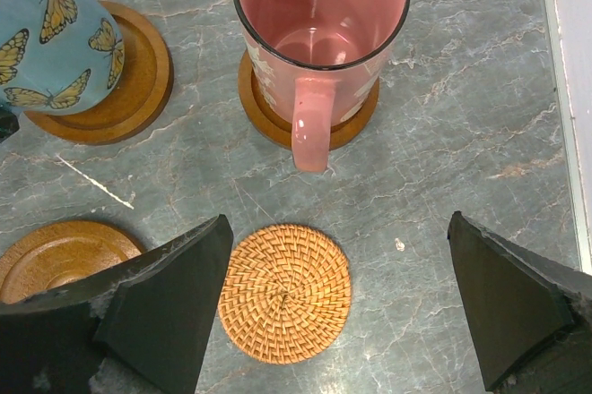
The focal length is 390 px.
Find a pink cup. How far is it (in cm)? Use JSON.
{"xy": [322, 12], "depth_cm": 27.8}
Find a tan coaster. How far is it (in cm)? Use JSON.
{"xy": [69, 250], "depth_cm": 26.4}
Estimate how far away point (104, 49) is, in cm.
24.4
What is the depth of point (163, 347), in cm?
9.4
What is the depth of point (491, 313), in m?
0.107
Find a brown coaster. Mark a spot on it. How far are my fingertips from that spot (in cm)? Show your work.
Where the fingertips would meet: pixel (339, 224), depth: about 15.0 cm
Brown coaster: pixel (285, 293), depth: about 28.0 cm
Forward = object depth - fingertip depth = 28.0 - 15.0 = 13.0 cm
Right of the fingertips: about -4.0 cm
Down from the fingertips: about 6.5 cm
Distance = sqrt(forward^2 + right^2 + down^2) = sqrt(13.0^2 + (-4.0)^2 + 6.5^2) = 15.1 cm
